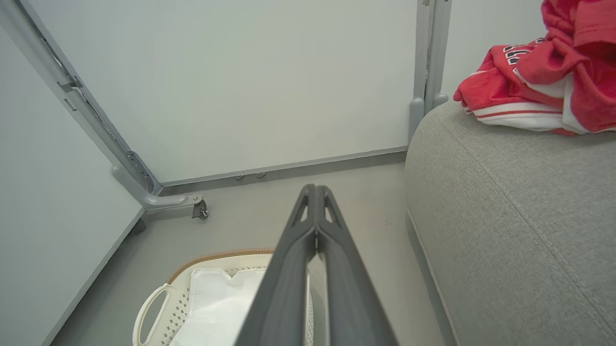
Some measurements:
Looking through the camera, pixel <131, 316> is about 59.5 cm away.
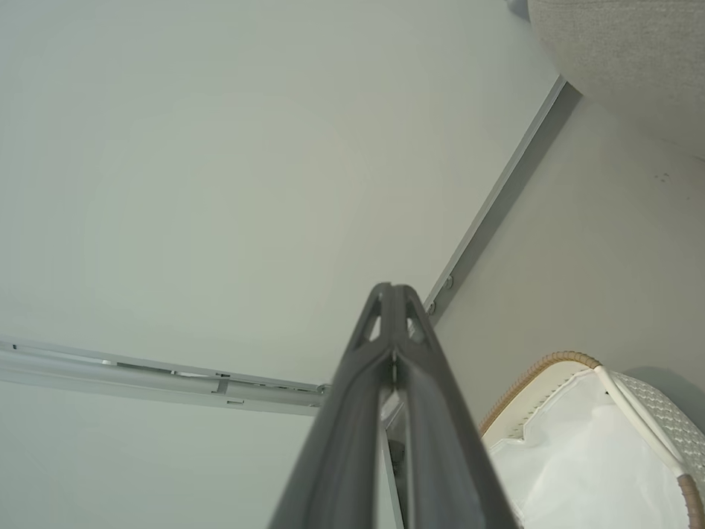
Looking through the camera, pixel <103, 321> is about 84.3 cm away.
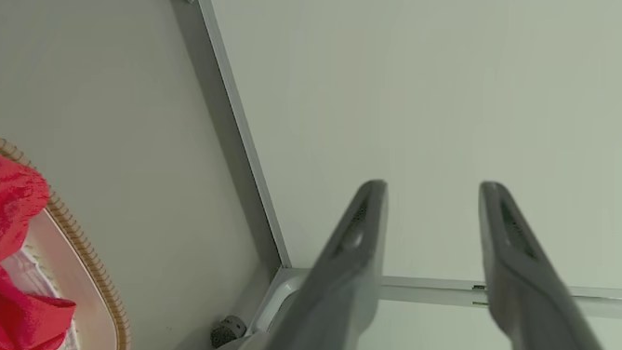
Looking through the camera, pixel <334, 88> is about 73.6 cm away.
